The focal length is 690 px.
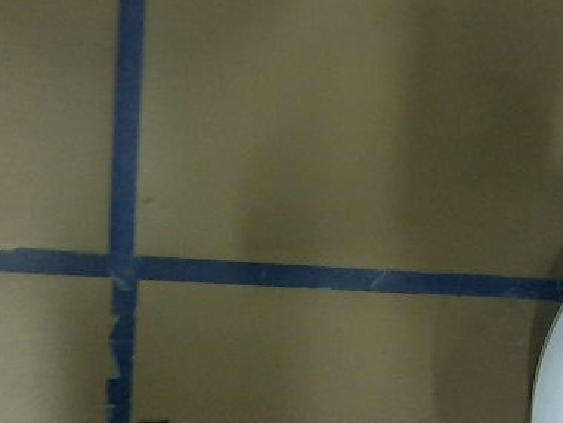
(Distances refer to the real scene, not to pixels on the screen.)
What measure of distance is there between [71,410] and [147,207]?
0.288ft

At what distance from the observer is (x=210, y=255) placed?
0.281 meters

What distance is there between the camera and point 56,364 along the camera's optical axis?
0.924 ft

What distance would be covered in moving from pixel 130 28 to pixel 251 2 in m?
0.048

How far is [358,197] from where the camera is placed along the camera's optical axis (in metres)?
0.282

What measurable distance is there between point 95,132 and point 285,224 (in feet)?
0.272

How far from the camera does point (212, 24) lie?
10.49 inches

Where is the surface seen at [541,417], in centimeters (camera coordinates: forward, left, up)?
(28.4, -10.9, -8.6)

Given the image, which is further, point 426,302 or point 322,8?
point 426,302

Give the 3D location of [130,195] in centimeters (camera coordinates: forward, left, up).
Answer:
(27.4, 5.9, 0.6)

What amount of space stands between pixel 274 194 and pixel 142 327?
0.075 m

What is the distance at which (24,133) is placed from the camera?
267 mm

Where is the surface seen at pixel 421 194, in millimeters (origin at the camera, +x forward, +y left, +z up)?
(285, -59, 7)

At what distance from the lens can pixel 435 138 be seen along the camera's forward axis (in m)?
0.282

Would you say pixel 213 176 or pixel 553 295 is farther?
pixel 553 295

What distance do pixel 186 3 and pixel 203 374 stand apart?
5.88 inches

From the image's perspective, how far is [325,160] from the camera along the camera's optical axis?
10.97 inches

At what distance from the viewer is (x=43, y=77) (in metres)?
0.264

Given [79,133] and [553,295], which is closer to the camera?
[79,133]

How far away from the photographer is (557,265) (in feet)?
0.970

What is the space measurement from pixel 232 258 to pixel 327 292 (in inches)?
1.65
